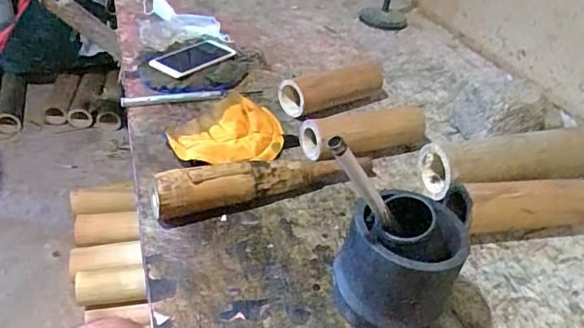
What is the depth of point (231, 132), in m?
0.633
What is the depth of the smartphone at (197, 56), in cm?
82.7
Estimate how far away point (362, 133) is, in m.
0.662
